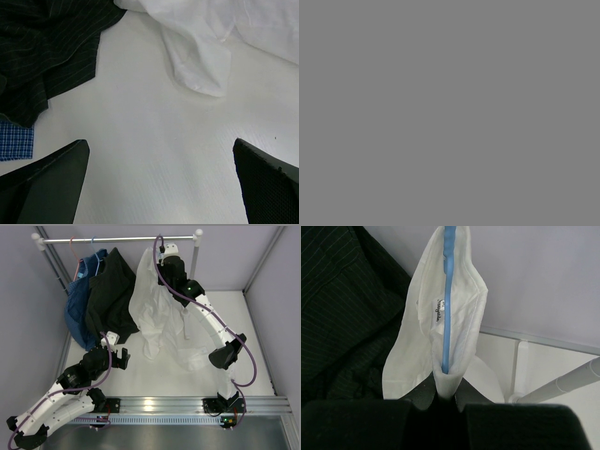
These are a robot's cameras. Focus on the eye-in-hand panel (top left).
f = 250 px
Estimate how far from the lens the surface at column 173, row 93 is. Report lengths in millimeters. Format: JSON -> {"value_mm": 377}
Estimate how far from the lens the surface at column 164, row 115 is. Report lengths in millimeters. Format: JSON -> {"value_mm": 368}
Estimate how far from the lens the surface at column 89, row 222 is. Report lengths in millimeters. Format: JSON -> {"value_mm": 333}
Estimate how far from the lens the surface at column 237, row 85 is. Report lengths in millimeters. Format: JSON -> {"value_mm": 378}
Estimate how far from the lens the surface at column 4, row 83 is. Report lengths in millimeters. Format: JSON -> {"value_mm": 266}
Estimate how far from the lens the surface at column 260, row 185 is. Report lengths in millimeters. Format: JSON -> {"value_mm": 106}
